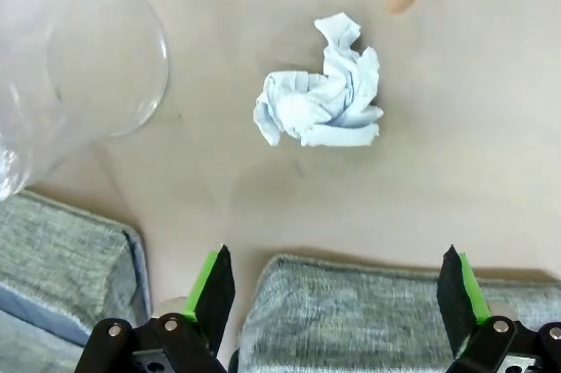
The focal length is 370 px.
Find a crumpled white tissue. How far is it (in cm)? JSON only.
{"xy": [321, 101], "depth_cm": 19.5}
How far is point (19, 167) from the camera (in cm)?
18.6
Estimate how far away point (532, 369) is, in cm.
8.4
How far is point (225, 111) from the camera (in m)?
0.194
